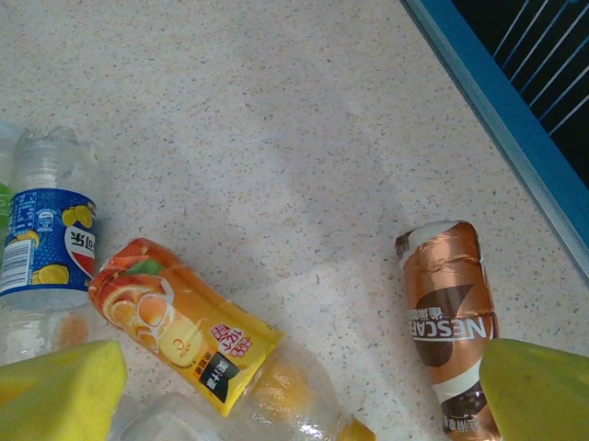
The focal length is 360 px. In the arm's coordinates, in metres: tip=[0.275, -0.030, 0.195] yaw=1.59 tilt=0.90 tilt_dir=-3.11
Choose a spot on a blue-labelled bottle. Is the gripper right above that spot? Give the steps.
Blue-labelled bottle: pixel (46, 239)
Where the gripper would land: (303, 378)
Error right in the picture ≈ -0.178 m
Error up in the picture ≈ 0.088 m
Picture right, in the arm's axes = (cos(yaw), sin(yaw)) = (cos(1.59), sin(1.59)) = (-0.019, 1.000)
Picture up, in the arm's axes = (-sin(yaw), cos(yaw)) = (-1.000, -0.019)
Move = error right × picture right + error up × picture up = -0.178 × (-0.019, 1.000) + 0.088 × (-1.000, -0.019) = (-0.085, -0.180) m
Goal = tip + move = (0.275, -0.030) + (-0.085, -0.180) = (0.190, -0.210) m
Distance to move = √((-0.085)² + (-0.180)²) = 0.199 m
Lined up (within 0.02 m)? 0.199 ≥ 0.02, so no
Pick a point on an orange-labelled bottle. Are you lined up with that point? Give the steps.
Orange-labelled bottle: pixel (185, 335)
Where the gripper would land: (303, 378)
Error right in the picture ≈ -0.072 m
Error up in the picture ≈ 0.023 m
Picture right, in the arm's axes = (cos(yaw), sin(yaw)) = (cos(1.59), sin(1.59)) = (-0.019, 1.000)
Picture up, in the arm's axes = (-sin(yaw), cos(yaw)) = (-1.000, -0.019)
Move = error right × picture right + error up × picture up = -0.072 × (-0.019, 1.000) + 0.023 × (-1.000, -0.019) = (-0.022, -0.072) m
Goal = tip + move = (0.275, -0.030) + (-0.022, -0.072) = (0.253, -0.102) m
Distance to move = √((-0.022)² + (-0.072)²) = 0.075 m
Lined up (within 0.02 m)? 0.075 ≥ 0.02, so no
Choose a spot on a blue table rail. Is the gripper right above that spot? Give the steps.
Blue table rail: pixel (497, 102)
Where the gripper would land: (303, 378)
Error right in the picture ≈ 0.214 m
Error up in the picture ≈ 0.278 m
Picture right, in the arm's axes = (cos(yaw), sin(yaw)) = (cos(1.59), sin(1.59)) = (-0.019, 1.000)
Picture up, in the arm's axes = (-sin(yaw), cos(yaw)) = (-1.000, -0.019)
Move = error right × picture right + error up × picture up = 0.214 × (-0.019, 1.000) + 0.278 × (-1.000, -0.019) = (-0.282, 0.209) m
Goal = tip + move = (0.275, -0.030) + (-0.282, 0.209) = (-0.007, 0.179) m
Distance to move = √((-0.282)² + 0.209²) = 0.351 m
Lined up (within 0.02 m)? 0.351 ≥ 0.02, so no
